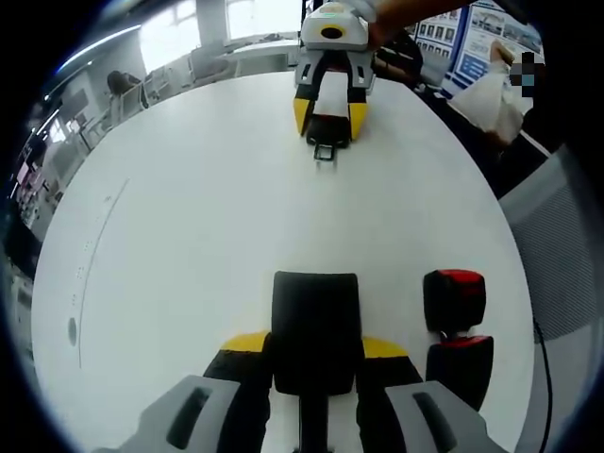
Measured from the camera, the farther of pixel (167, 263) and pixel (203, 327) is pixel (167, 263).
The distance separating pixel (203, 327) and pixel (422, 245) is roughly 199 millimetres.
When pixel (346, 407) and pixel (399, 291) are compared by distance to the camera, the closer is pixel (346, 407).
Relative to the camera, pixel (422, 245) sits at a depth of 165 millimetres.
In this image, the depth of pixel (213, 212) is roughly 179 millimetres.
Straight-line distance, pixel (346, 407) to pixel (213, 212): 203 millimetres.
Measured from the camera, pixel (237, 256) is 158 millimetres away.
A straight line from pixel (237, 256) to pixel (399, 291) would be 135 millimetres long.
